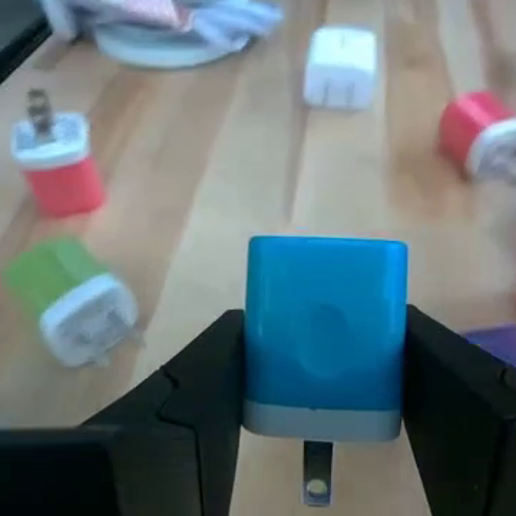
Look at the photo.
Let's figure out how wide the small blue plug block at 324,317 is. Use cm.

That'd be about 3.0 cm.

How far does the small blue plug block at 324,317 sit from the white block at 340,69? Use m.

My estimate is 0.205 m.

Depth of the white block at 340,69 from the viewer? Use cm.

Approximately 25.7 cm.

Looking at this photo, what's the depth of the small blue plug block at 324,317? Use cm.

It's 8.8 cm away.

